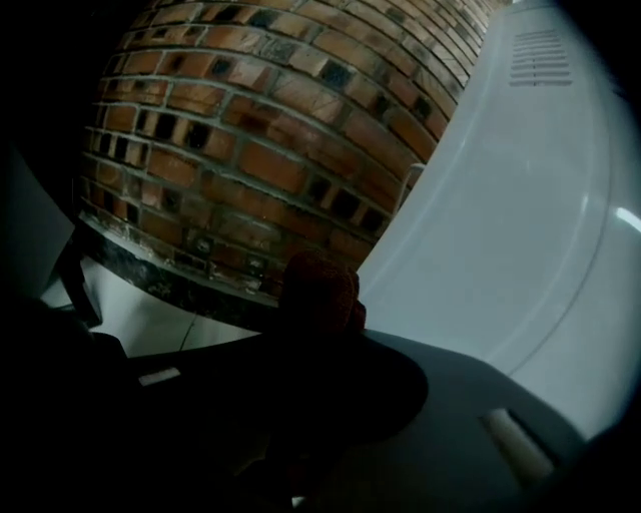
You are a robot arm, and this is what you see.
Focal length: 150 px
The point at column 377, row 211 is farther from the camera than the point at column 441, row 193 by 189 mm.
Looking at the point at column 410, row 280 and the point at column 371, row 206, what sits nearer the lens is the point at column 410, row 280.
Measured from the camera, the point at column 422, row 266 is 85 mm away.
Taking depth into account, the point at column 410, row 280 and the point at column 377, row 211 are 211 mm apart.
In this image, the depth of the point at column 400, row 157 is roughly 228 mm.
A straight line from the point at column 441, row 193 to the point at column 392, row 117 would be 220 mm long.
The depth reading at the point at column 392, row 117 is 192 mm.
